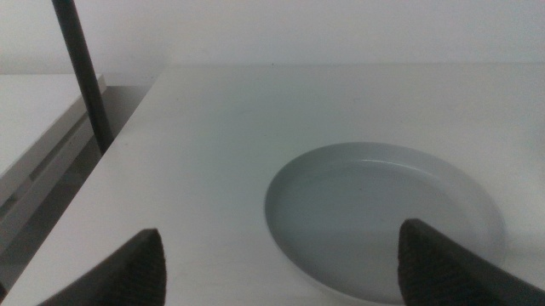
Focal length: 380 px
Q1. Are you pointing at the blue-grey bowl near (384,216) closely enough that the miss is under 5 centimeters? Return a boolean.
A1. False

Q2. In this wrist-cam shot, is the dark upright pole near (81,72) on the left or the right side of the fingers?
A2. left

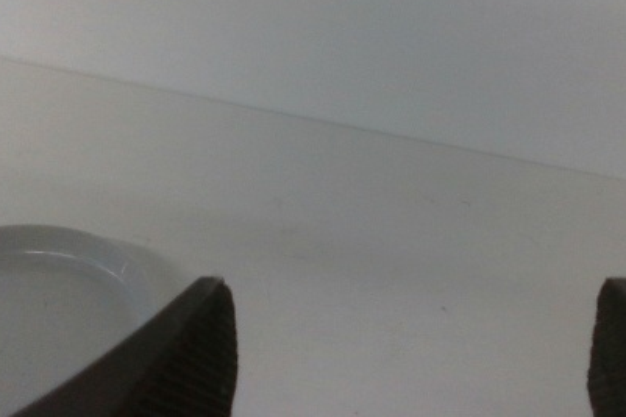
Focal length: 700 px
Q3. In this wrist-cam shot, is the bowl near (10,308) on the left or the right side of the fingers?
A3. left

